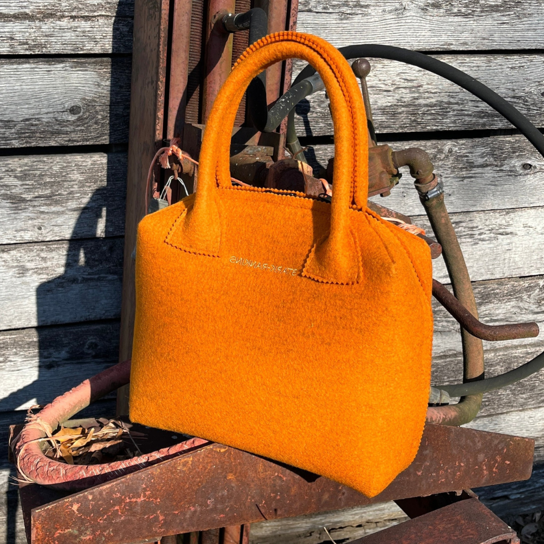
I'd like to know the width of the bag handle located at column 347, row 153. Give it in mm. Answer in a sentence.

The real-world width of the bag handle located at column 347, row 153 is close to 155 millimeters.

Longest visible extent of the orange felt handbag located at column 286, row 303, in mm? Answer in a sentence.

The maximum extent of the orange felt handbag located at column 286, row 303 is roughly 415 millimeters.

Looking at the orange felt handbag located at column 286, row 303, how wide is it, in mm? Answer in a sentence.

From the image, the width of the orange felt handbag located at column 286, row 303 is estimated at 287 millimeters.

Which would be longer on a tape measure, the bag handle located at column 347, row 153 or the metal lever located at column 362, row 74? Answer in a sentence.

Of the two objects, the bag handle located at column 347, row 153 and the metal lever located at column 362, row 74, the larger is the bag handle.

Where along the depth axis is the bag handle located at column 347, row 153, counting from the camera, in mm? Answer in a sentence.

From the look of it, the bag handle located at column 347, row 153 is 882 millimeters from the camera.

